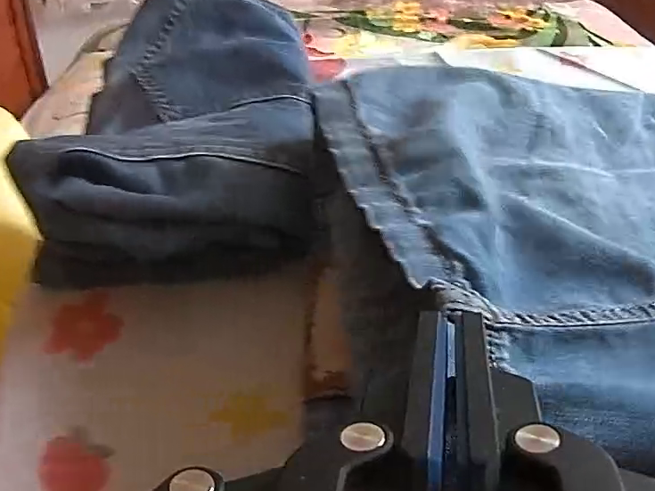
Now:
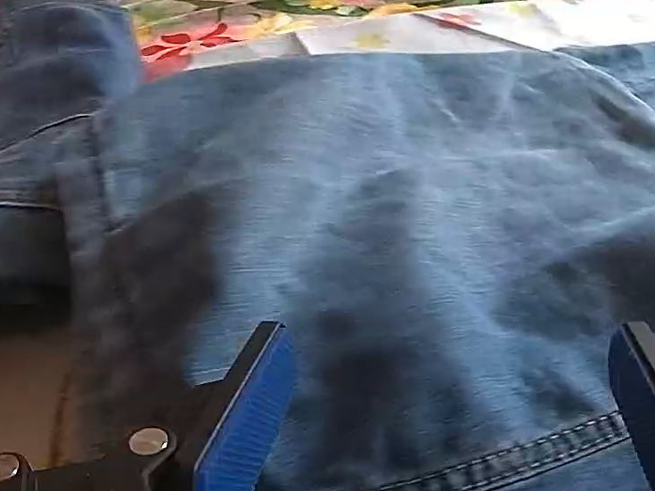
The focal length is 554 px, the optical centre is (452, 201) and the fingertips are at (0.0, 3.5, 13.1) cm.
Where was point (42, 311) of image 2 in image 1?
[266, 257]
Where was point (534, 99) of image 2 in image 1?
out of view
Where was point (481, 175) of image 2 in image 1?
[626, 181]
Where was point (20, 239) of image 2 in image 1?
[260, 191]
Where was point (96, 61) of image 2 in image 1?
[282, 51]
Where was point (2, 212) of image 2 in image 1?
[240, 165]
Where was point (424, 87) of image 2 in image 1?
[579, 108]
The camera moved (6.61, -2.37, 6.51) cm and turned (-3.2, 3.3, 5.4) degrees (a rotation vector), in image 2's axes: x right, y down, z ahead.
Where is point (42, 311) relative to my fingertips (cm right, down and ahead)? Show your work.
Same point in image 1: (266, 257)
Lens distortion: too large to triangulate
Estimated depth ~ 18.3 cm
Right of the camera ~ -17.3 cm
Down from the camera ~ 4.7 cm
From the fingertips = (right, down, depth) - fingertips = (-17.3, 4.7, 18.3) - (0.0, 3.5, 13.1) = (-17.3, 1.2, 5.2) cm
Between the fingers? no
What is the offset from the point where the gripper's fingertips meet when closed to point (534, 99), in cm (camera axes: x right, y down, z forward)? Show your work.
Same point in image 1: out of view, so can't triangulate
Estimated depth ~ 25.9 cm
Right of the camera = (x - centre x) * depth / focal length = (534 - 452) * 25.9 / 554 = 3.8 cm
Down from the camera = (y - centre y) * depth / focal length = (99 - 201) * 25.9 / 554 = -4.8 cm
From the fingertips = (right, down, depth) - fingertips = (3.8, -4.8, 25.9) - (0.0, 3.5, 13.1) = (3.8, -8.3, 12.8) cm
Between the fingers? no
